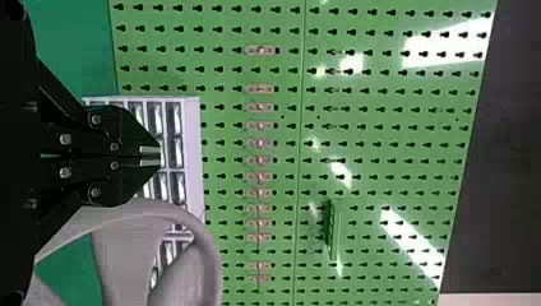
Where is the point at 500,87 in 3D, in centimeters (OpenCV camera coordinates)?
(69.5, -20.4, 82.1)

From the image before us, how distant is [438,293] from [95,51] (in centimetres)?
124.1

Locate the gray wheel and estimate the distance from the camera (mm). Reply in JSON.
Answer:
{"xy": [208, 249], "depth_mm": 352}

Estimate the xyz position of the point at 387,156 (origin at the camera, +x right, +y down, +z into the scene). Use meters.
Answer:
(0.341, 0.004, 0.799)

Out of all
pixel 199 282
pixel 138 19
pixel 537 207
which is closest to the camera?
pixel 199 282

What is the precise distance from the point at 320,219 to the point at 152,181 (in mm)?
495

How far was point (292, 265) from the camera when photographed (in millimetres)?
881

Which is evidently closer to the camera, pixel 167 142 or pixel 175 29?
pixel 167 142

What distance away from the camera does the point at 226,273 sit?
88.4cm

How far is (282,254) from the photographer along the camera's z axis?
87.0 cm

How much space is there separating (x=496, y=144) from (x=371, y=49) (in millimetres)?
535

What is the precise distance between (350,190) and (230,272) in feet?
1.51

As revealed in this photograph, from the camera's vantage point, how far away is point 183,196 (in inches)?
25.46

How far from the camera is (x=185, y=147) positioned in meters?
0.63

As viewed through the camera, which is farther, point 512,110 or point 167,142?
point 512,110

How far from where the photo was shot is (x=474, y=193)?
91.0cm

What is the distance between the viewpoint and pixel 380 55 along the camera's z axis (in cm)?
73.1

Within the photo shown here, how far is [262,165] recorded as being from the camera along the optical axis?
0.80 metres
